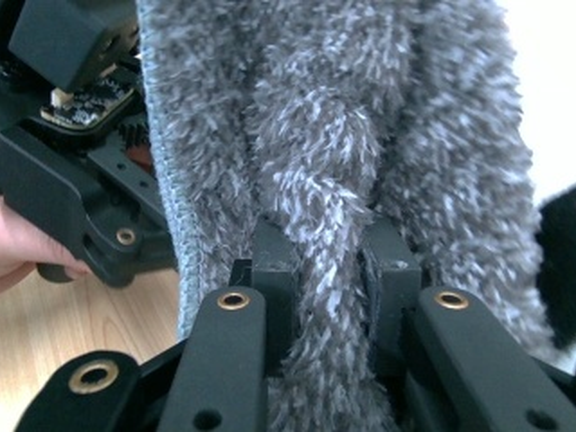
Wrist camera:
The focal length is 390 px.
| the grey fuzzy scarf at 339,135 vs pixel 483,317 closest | pixel 483,317 |
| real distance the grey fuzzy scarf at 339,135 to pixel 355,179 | 1.1 centimeters |
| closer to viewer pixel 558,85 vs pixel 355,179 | pixel 355,179 |
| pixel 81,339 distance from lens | 22.8 centimeters |
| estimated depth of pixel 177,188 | 8.8 centimeters |
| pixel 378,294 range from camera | 7.5 centimeters |
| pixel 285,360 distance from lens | 7.8 centimeters |
